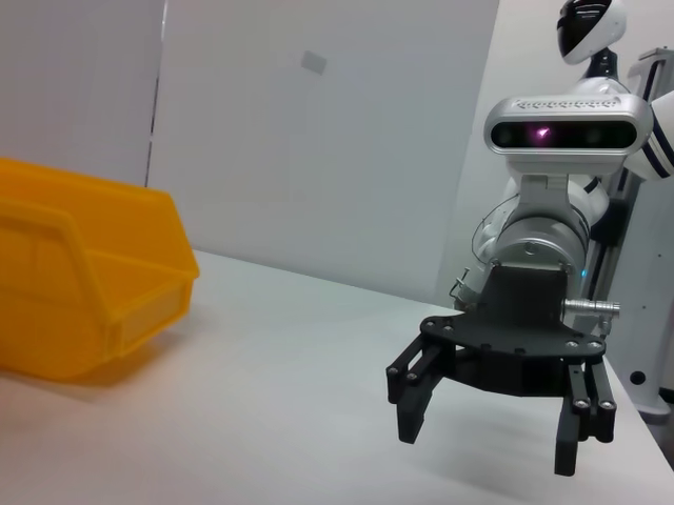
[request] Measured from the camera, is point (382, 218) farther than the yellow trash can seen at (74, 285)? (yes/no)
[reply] Yes
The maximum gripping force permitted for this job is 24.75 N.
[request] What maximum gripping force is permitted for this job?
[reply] 24.75 N
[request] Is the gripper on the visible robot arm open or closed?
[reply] Open.
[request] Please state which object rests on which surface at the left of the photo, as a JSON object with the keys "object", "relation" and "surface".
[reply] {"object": "yellow-orange plastic bin", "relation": "on", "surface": "white tabletop"}
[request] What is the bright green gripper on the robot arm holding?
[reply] The gripper is black, not green, and holds nothing.
